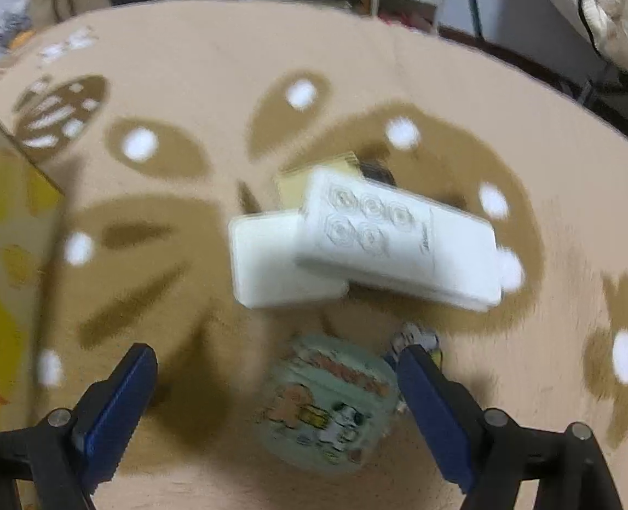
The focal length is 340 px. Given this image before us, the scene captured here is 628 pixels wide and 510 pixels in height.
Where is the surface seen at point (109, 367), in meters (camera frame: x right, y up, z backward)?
(-0.106, -0.060, -0.147)

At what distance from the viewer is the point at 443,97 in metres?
0.23

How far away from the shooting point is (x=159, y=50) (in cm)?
25.8

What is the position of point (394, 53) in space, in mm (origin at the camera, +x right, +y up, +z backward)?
(78, 181, -262)

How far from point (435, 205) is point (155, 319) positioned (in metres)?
0.16

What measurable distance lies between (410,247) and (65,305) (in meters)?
0.19

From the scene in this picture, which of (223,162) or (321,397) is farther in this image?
(223,162)

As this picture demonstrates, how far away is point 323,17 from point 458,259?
29.2 centimetres

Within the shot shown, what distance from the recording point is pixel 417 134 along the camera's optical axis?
210mm

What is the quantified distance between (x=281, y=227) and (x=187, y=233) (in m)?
0.06

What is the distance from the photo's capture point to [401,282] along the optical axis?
0.480 ft

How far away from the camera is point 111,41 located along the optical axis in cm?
27.6

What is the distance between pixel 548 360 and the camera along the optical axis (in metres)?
0.15

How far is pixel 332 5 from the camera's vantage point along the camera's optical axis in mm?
819

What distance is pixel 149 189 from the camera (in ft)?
0.62

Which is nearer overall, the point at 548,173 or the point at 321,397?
the point at 321,397

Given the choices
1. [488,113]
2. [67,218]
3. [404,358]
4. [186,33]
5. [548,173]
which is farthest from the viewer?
[186,33]
